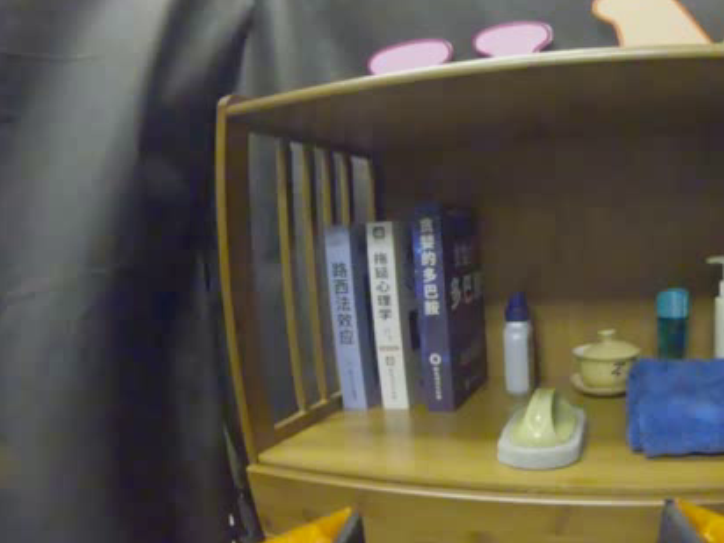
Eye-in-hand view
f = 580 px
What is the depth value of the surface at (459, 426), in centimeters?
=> 59.1cm
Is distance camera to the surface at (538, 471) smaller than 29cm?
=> No
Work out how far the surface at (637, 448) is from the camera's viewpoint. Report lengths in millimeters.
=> 443mm
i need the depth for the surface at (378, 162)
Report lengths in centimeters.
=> 84.6cm
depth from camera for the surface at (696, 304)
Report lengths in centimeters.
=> 65.8cm
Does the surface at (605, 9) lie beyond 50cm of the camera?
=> Yes
